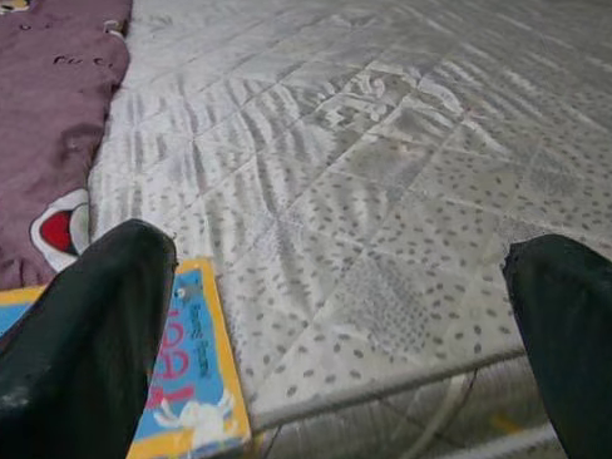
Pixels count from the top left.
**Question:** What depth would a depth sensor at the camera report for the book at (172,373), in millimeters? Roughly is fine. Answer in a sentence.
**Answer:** The depth is 359 mm.

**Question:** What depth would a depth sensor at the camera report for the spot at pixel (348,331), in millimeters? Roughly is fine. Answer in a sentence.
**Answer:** The depth is 396 mm.

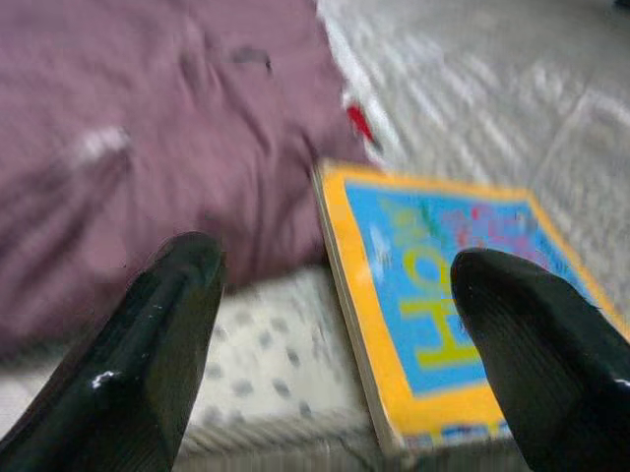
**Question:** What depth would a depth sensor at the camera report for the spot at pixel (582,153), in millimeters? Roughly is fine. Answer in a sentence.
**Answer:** The depth is 460 mm.

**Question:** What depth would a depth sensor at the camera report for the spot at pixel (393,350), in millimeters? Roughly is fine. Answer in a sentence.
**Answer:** The depth is 188 mm.

